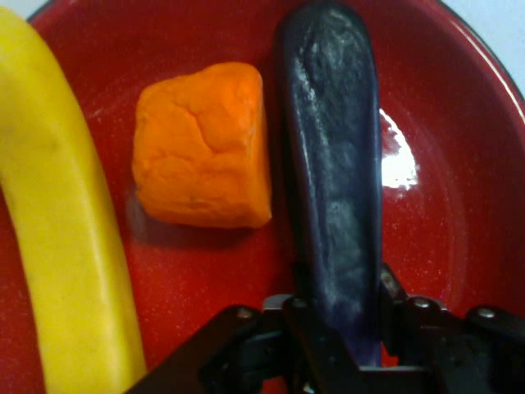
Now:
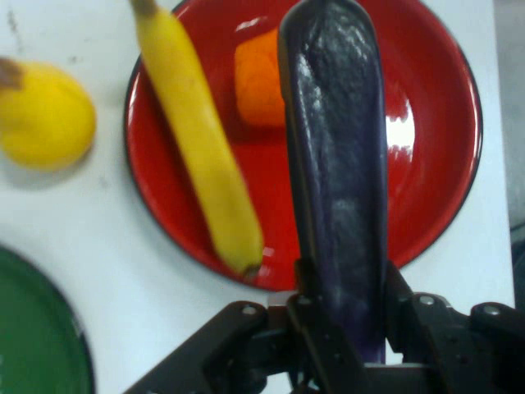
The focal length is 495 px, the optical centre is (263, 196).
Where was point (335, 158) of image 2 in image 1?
moved
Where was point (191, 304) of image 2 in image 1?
out of view
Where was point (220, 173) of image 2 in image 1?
[84, 324]
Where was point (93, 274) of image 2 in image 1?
out of view
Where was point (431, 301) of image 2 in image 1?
on the gripper
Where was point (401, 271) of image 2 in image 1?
out of view
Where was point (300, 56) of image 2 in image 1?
moved
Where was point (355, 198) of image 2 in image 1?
moved
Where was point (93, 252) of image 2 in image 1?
out of view
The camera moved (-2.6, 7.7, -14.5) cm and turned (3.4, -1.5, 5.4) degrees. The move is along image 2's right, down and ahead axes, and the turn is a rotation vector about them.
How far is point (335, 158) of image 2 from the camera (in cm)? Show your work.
Match in image 1: it moved, so can't triangulate
Estimated depth ≈ 15.1 cm
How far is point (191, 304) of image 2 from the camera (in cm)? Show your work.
Match in image 1: out of view, so can't triangulate
Estimated depth ≈ 35.4 cm
